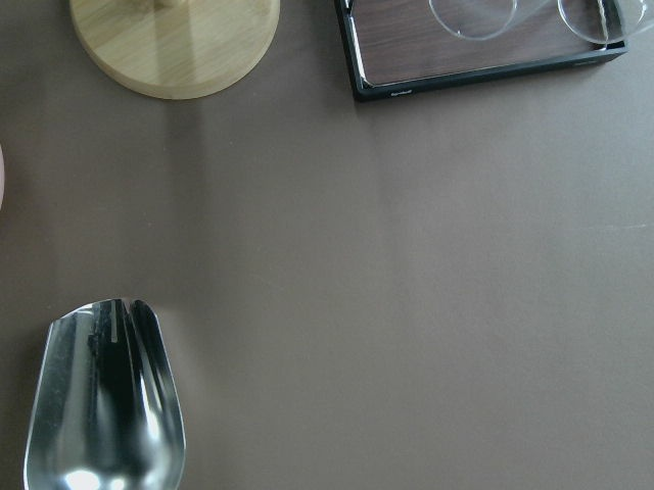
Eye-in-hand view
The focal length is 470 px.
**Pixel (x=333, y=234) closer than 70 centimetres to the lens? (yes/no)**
Yes

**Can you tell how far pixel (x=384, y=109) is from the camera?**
Approximately 35 centimetres

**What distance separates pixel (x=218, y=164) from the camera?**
Approximately 34 centimetres

